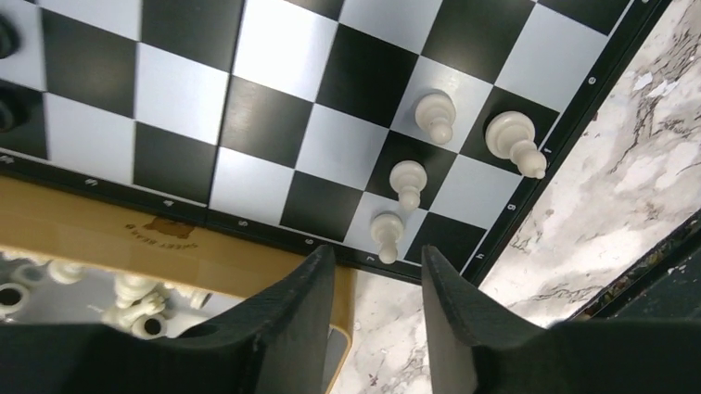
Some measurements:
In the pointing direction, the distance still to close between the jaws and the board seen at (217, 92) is 5.0 cm.
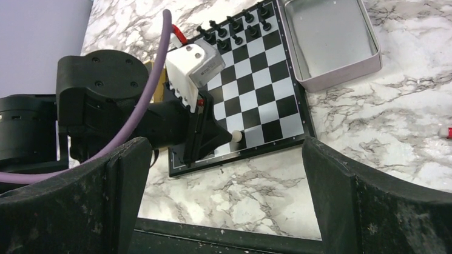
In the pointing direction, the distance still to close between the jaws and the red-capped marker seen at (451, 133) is 9.0 cm.
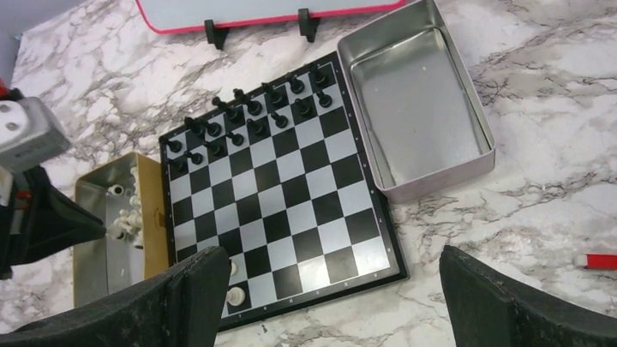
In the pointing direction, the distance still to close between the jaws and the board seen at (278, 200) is 19.6 cm.
